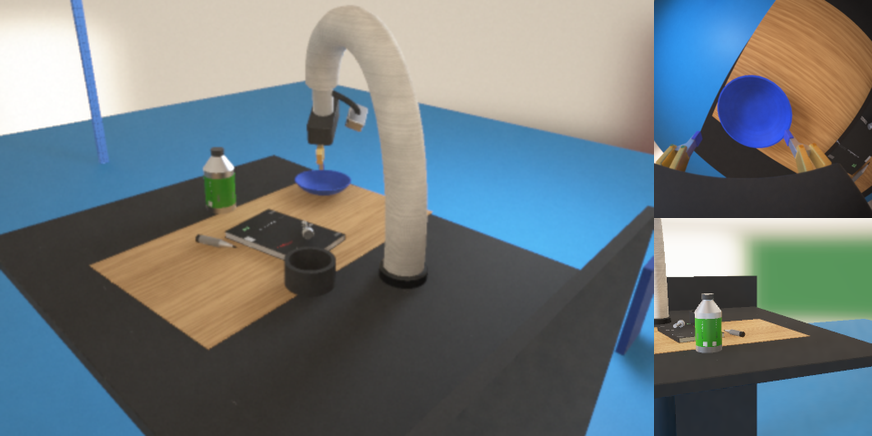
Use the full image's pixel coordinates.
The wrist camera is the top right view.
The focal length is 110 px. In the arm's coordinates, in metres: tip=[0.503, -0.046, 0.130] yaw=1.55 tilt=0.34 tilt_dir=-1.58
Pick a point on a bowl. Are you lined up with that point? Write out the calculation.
Bowl: pixel (754, 111)
Going straight down, the gripper lands at: (760, 109)
Gap right in the image ≈ -0.013 m
Gap up in the image ≈ -0.006 m
Image right, in the arm's axes = (cos(yaw), sin(yaw)) = (cos(1.55), sin(1.55)) = (0.021, 1.000)
Image up, in the arm's axes = (-sin(yaw), cos(yaw)) = (-1.000, 0.021)
Move = gap right × image right + gap up × image up = -0.013 × (0.021, 1.000) + (-0.006) × (-1.000, 0.021) = (0.006, -0.013) m
New position = tip + move = (0.503, -0.046) + (0.006, -0.013) = (0.509, -0.059) m
Length of the move = √(0.006² + (-0.013)²) = 0.014 m
Lined up (within 0.02 m)? 0.014 < 0.02, so yes
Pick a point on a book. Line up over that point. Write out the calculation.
Book: pixel (859, 133)
Going straight down, the gripper lands at: (760, 109)
Gap right in the image ≈ 0.220 m
Gap up in the image ≈ -0.028 m
Image right, in the arm's axes = (cos(yaw), sin(yaw)) = (cos(1.55), sin(1.55)) = (0.021, 1.000)
Image up, in the arm's axes = (-sin(yaw), cos(yaw)) = (-1.000, 0.021)
Move = gap right × image right + gap up × image up = 0.220 × (0.021, 1.000) + (-0.028) × (-1.000, 0.021) = (0.033, 0.219) m
New position = tip + move = (0.503, -0.046) + (0.033, 0.219) = (0.536, 0.173) m
Length of the move = √(0.033² + 0.219²) = 0.221 m
Lined up already (within 0.02 m)? 0.221 ≥ 0.02, so no
